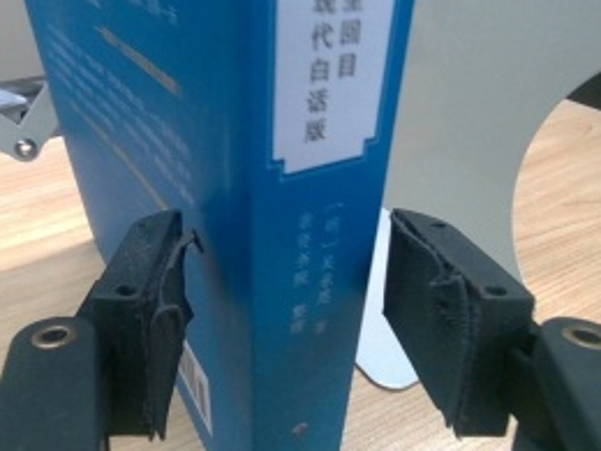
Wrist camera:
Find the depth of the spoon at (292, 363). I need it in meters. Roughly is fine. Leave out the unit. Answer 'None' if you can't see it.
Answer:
None
Depth to the tall blue hardback book at (287, 211), please. I need it in meters. Roughly is fine. Leave out the unit. Answer 'None' if you can't see it.
Answer:
0.07
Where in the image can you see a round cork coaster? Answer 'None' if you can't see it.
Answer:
None
Give me the direct distance from point (128, 403) to point (273, 100). I need it in meters. Roughly is fine. Leave out the unit.
Answer:
0.05
which of point (255, 278) and point (227, 447) does the camera see from farther away
Answer:
point (227, 447)
